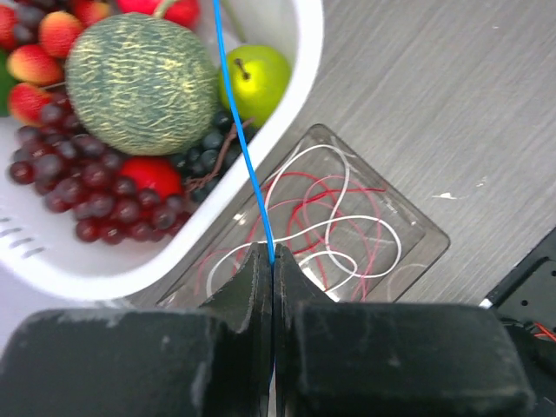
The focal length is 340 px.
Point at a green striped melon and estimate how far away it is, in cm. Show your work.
Position in the image: (142, 82)
Opposite edges: (66, 84), (216, 84)
Size in pixels = 216 − 66 = 150 px
True size ≈ 11.5 cm
Distance = focal length × true size ÷ size in pixels = 340 × 11.5 ÷ 150 = 26.1 cm
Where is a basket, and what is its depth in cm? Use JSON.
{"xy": [41, 252], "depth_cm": 24.6}
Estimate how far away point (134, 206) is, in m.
0.274
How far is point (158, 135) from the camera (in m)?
0.270
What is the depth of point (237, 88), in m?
0.269
